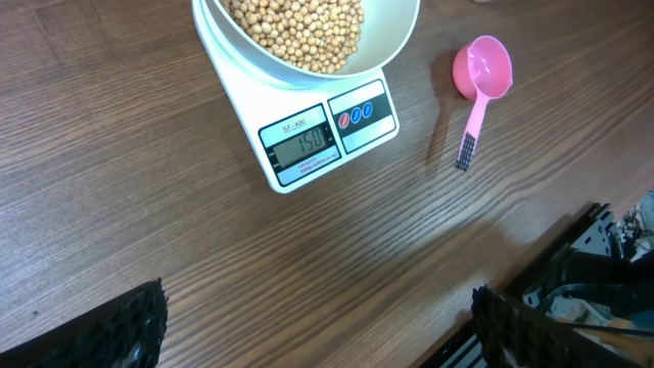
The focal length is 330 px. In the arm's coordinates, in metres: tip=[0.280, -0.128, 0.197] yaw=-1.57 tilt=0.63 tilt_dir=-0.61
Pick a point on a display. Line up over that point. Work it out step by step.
Display: pixel (305, 143)
Spot straight below the gripper: (233, 232)
Error right in the picture ≈ 0.059 m
Error up in the picture ≈ 0.080 m
Picture right, in the arm's axes = (cos(yaw), sin(yaw)) = (cos(-1.57), sin(-1.57)) = (0.001, -1.000)
Picture up, in the arm's axes = (-sin(yaw), cos(yaw)) = (1.000, 0.001)
Move = error right × picture right + error up × picture up = 0.059 × (0.001, -1.000) + 0.080 × (1.000, 0.001) = (0.080, -0.059) m
New position = tip + move = (0.280, -0.128) + (0.080, -0.059) = (0.360, -0.187) m
Length of the move = √(0.080² + (-0.059)²) = 0.099 m
Lined up before the move (within 0.02 m)? 0.099 ≥ 0.02, so no
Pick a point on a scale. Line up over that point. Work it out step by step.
Scale: pixel (314, 124)
Spot straight below the gripper: (233, 232)
Error right in the picture ≈ 0.067 m
Error up in the picture ≈ 0.098 m
Picture right, in the arm's axes = (cos(yaw), sin(yaw)) = (cos(-1.57), sin(-1.57)) = (0.001, -1.000)
Picture up, in the arm's axes = (-sin(yaw), cos(yaw)) = (1.000, 0.001)
Move = error right × picture right + error up × picture up = 0.067 × (0.001, -1.000) + 0.098 × (1.000, 0.001) = (0.098, -0.067) m
New position = tip + move = (0.280, -0.128) + (0.098, -0.067) = (0.378, -0.195) m
Length of the move = √(0.098² + (-0.067)²) = 0.119 m
Lined up before the move (within 0.02 m)? 0.119 ≥ 0.02, so no
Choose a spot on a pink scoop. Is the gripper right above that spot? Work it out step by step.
Pink scoop: pixel (482, 60)
Spot straight below the gripper: (233, 232)
Error right in the picture ≈ 0.289 m
Error up in the picture ≈ 0.201 m
Picture right, in the arm's axes = (cos(yaw), sin(yaw)) = (cos(-1.57), sin(-1.57)) = (0.001, -1.000)
Picture up, in the arm's axes = (-sin(yaw), cos(yaw)) = (1.000, 0.001)
Move = error right × picture right + error up × picture up = 0.289 × (0.001, -1.000) + 0.201 × (1.000, 0.001) = (0.201, -0.289) m
New position = tip + move = (0.280, -0.128) + (0.201, -0.289) = (0.481, -0.417) m
Length of the move = √(0.201² + (-0.289)²) = 0.352 m
Lined up (within 0.02 m)? 0.352 ≥ 0.02, so no
